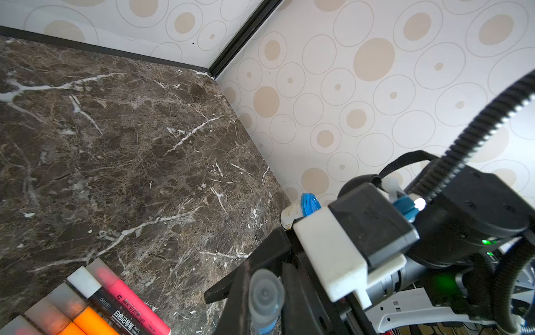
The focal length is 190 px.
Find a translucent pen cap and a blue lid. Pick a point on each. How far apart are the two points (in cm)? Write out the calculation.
Translucent pen cap: pixel (64, 297), depth: about 19.9 cm
Blue lid: pixel (311, 205), depth: about 53.9 cm
Gap across the image: about 34.7 cm
Depth gap = 53.9 - 19.9 = 34.0 cm
Distance = sqrt(gap across the image^2 + depth gap^2) = sqrt(34.7^2 + 34.0^2) = 48.6 cm
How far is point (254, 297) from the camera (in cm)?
6.9
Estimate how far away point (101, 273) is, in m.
0.226
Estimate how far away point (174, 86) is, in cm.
49.0
